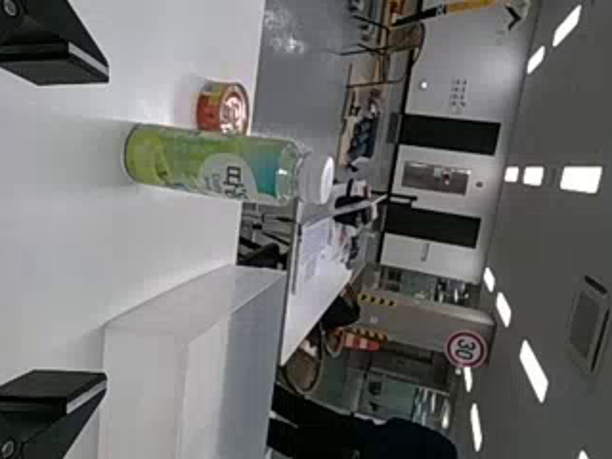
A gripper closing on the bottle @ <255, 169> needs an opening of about 50 mm.
